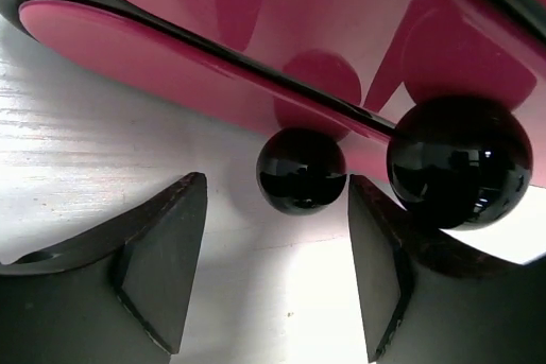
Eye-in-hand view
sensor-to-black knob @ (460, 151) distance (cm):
7.8
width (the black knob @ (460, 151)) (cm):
2.8
